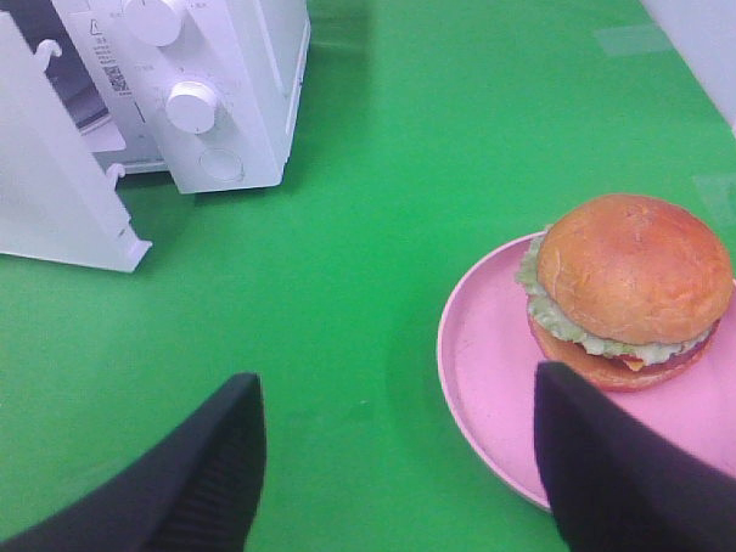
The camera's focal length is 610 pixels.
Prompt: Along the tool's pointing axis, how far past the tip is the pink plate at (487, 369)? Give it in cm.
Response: Close to 25 cm.

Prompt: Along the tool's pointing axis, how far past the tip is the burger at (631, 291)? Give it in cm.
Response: Close to 20 cm.

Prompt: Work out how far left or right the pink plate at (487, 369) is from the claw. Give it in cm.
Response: 7 cm to the right, approximately.

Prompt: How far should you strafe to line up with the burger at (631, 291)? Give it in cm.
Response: Looks like 14 cm to the right.

